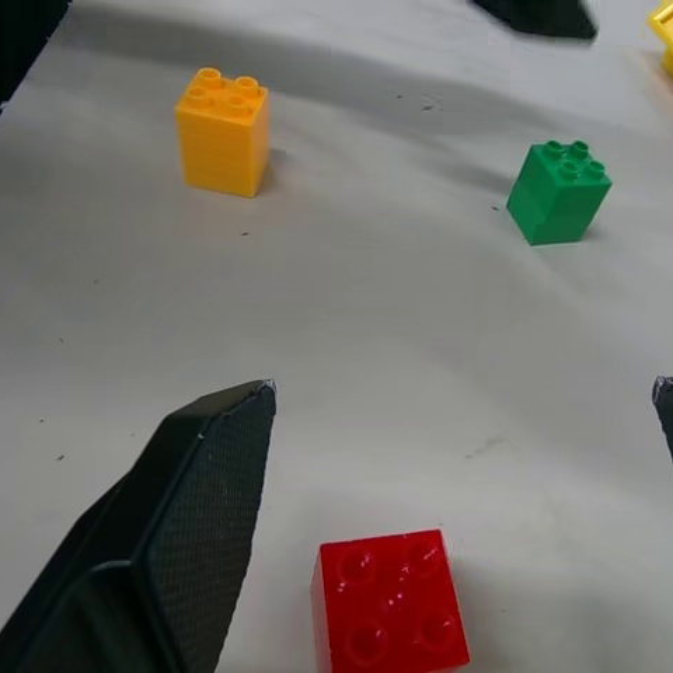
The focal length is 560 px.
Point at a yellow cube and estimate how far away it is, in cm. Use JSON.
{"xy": [222, 115], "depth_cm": 21.9}
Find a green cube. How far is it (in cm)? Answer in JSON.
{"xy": [562, 185], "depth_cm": 25.0}
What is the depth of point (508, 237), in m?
0.27
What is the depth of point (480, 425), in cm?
20.2
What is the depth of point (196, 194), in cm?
24.1
